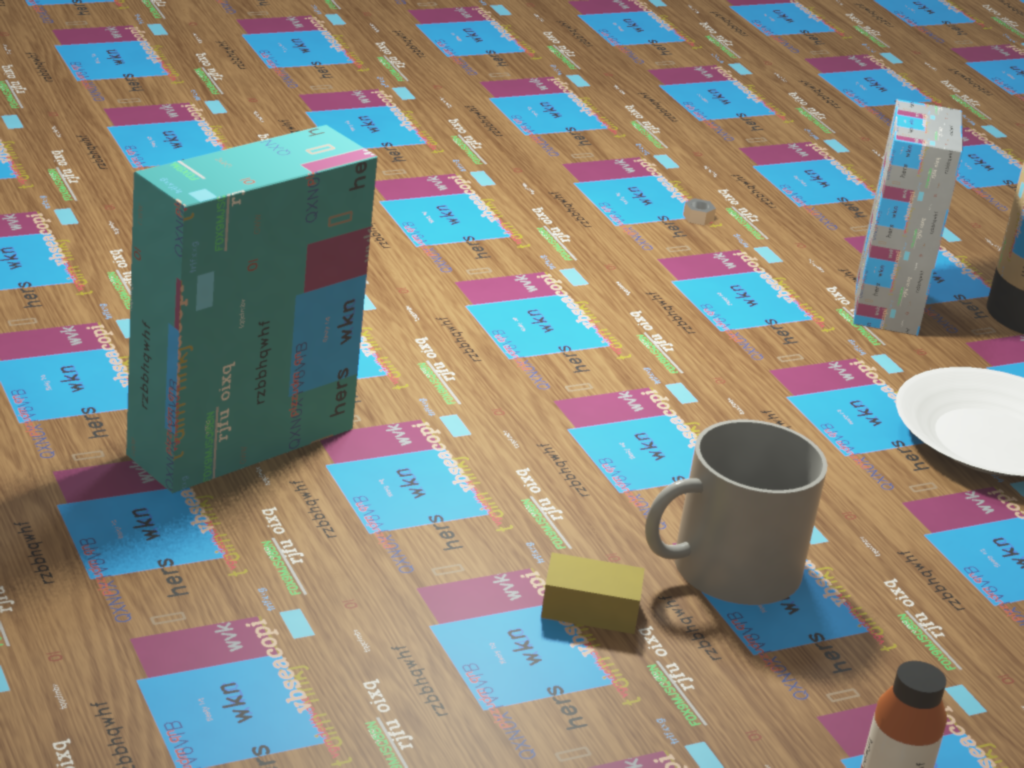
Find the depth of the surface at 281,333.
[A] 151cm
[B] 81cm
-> A
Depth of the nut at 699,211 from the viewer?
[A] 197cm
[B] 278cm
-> A
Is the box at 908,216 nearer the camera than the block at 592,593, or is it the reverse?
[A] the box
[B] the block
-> B
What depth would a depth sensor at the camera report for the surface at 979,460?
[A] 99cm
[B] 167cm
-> B
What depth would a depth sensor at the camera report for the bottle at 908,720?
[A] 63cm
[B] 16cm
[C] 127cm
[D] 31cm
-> C
